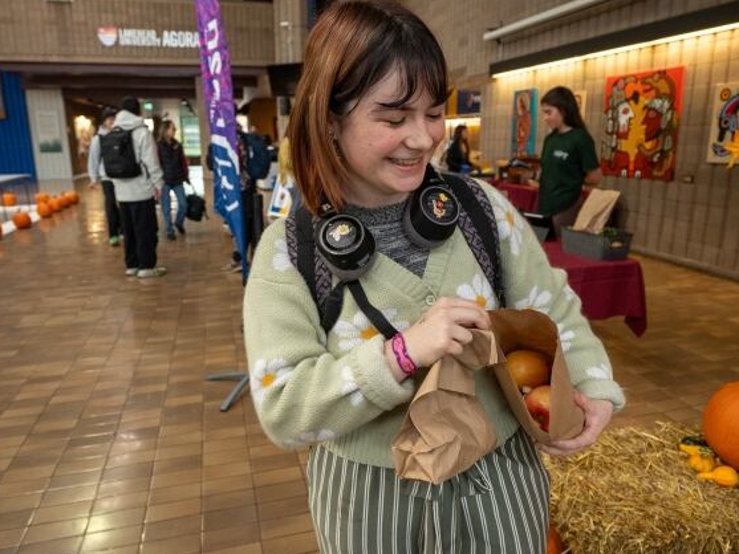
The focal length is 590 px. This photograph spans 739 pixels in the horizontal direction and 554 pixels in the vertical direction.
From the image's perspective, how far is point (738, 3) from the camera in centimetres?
600

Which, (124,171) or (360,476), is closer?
(360,476)

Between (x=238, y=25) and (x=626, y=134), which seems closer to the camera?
(x=626, y=134)

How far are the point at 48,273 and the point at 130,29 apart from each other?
13.3m

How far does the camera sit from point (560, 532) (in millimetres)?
1963

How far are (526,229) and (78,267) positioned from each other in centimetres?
753

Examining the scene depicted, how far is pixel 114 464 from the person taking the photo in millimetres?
3145

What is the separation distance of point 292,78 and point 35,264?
836cm

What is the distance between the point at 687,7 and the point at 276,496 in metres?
7.35

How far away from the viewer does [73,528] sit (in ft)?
8.68

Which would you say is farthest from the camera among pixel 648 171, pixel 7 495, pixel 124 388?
pixel 648 171

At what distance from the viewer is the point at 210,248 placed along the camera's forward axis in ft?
28.8

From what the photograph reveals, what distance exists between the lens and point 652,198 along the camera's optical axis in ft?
25.8

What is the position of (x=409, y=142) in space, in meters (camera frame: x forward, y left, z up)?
(1.00, -0.07, 0.23)

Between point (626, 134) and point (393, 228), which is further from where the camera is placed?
point (626, 134)

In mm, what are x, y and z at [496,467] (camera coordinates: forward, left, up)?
(1113, -247, -369)

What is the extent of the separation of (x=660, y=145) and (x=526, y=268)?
752 centimetres

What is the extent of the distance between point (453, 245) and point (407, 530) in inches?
21.2

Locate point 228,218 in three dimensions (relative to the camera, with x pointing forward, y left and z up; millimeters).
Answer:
(3590, 825, 348)

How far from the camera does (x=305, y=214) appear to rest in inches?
43.2

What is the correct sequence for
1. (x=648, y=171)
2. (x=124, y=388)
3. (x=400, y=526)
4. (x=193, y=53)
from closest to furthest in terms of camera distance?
(x=400, y=526), (x=124, y=388), (x=648, y=171), (x=193, y=53)

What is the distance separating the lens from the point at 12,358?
15.2 ft

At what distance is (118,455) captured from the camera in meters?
3.23
